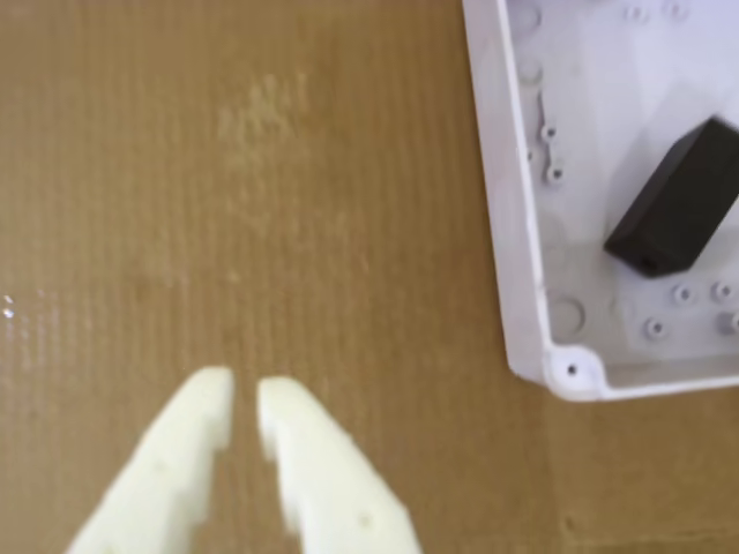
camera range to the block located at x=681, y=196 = 198 millimetres
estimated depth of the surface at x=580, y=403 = 205 millimetres
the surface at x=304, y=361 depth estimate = 206 millimetres
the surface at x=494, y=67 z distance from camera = 191 millimetres
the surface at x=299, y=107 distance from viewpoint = 217 millimetres
